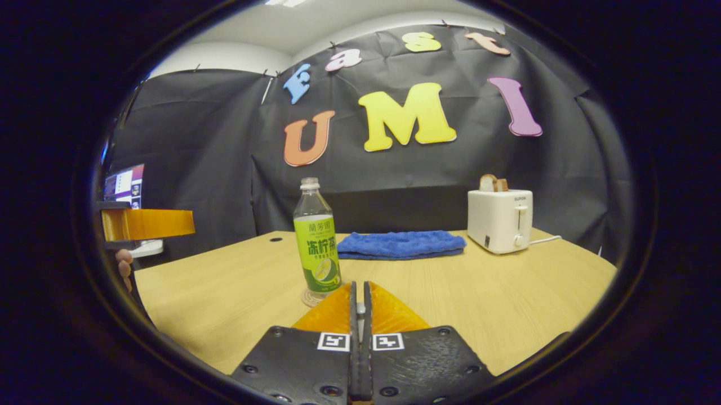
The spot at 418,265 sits 14.6 inches from the camera.
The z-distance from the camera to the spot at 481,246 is 15.2 inches.
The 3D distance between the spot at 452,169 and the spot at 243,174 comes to 41.7 inches.
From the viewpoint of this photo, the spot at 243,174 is 34.5 inches away.
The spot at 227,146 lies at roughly 31.2 inches from the camera.
